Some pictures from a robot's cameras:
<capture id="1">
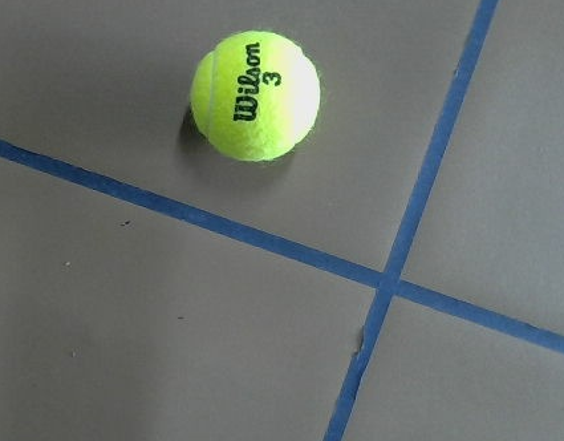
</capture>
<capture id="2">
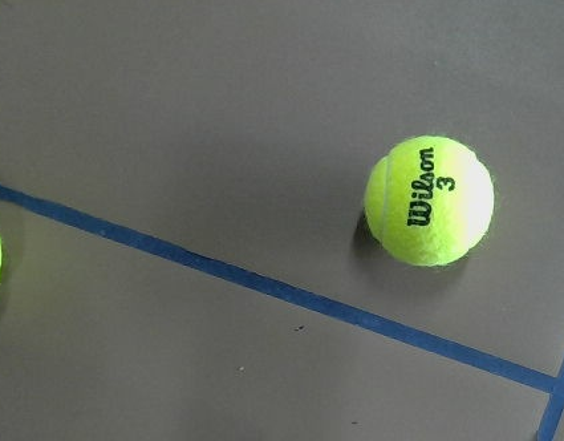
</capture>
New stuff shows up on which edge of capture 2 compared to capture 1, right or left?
left
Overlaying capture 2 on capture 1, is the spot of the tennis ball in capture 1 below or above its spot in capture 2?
above
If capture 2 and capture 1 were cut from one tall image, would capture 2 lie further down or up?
up
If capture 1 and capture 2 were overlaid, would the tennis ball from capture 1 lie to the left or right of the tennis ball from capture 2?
left
